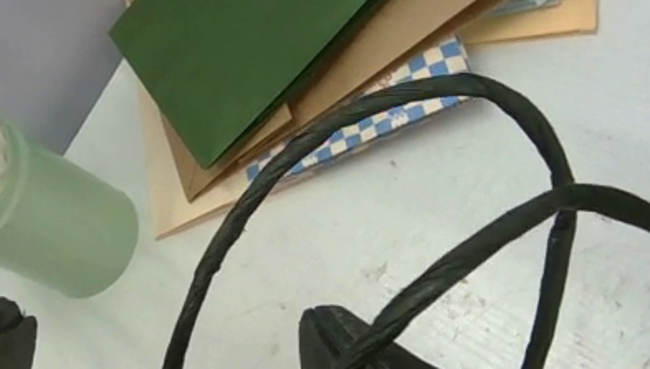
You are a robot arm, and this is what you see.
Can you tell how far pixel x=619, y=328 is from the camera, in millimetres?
Approx. 445mm.
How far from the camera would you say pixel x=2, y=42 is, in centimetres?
Approx. 62.3cm.
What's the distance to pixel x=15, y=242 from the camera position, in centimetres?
Approx. 49.6cm.
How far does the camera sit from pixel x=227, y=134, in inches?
Approx. 21.2in.
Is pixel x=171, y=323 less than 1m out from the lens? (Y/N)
Y.
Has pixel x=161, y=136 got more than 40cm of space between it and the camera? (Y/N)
Y.
